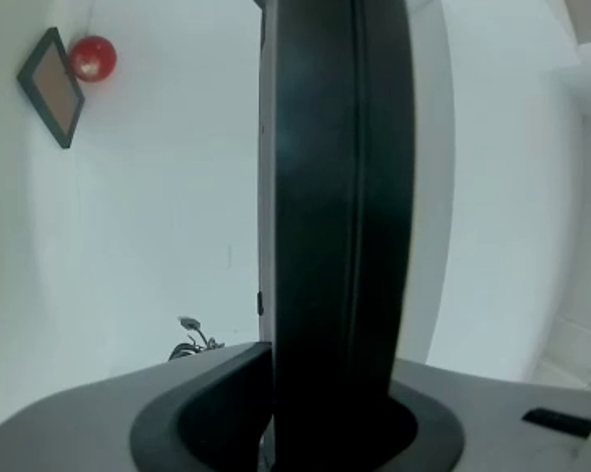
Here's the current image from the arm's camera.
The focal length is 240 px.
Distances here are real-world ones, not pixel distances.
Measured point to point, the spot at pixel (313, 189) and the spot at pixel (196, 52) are 20.8 inches apart.
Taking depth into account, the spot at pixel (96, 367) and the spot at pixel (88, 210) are 14.2 inches apart.
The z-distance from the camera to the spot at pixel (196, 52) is 15.7 inches.
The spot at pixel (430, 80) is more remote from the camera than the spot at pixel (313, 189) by 16.7 inches.
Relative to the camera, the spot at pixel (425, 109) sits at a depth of 20.3 inches.
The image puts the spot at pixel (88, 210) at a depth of 15.2 inches.
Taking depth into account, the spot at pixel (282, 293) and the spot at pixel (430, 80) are 25.8 inches apart.
